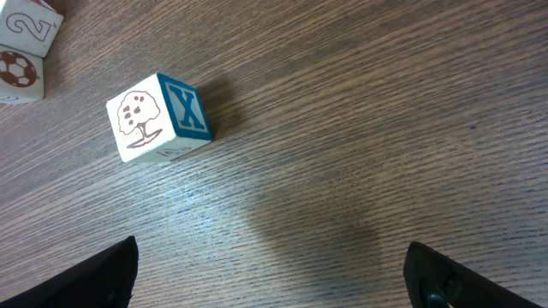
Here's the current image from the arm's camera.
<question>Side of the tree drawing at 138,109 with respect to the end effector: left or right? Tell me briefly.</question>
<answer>Compared with the jaws, the tree drawing at 138,109 is off to the left.</answer>
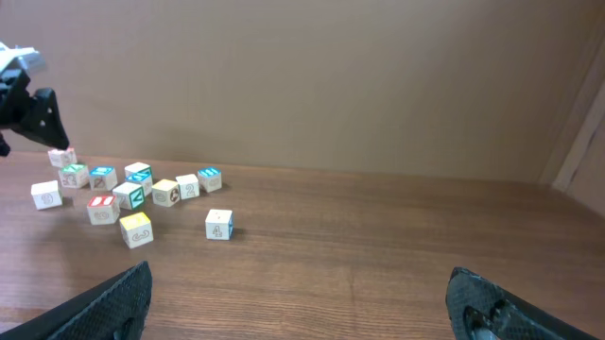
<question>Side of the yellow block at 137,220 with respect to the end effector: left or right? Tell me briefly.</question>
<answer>Compared with the jaws, the yellow block at 137,220 is off to the left.</answer>
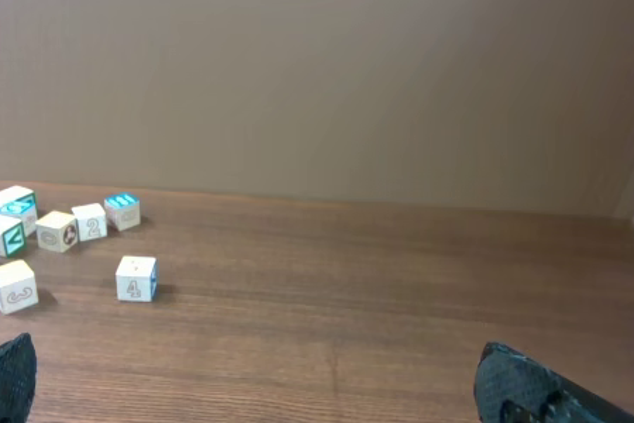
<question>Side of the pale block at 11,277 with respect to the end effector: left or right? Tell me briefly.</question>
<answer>Compared with the jaws, the pale block at 11,277 is off to the left.</answer>
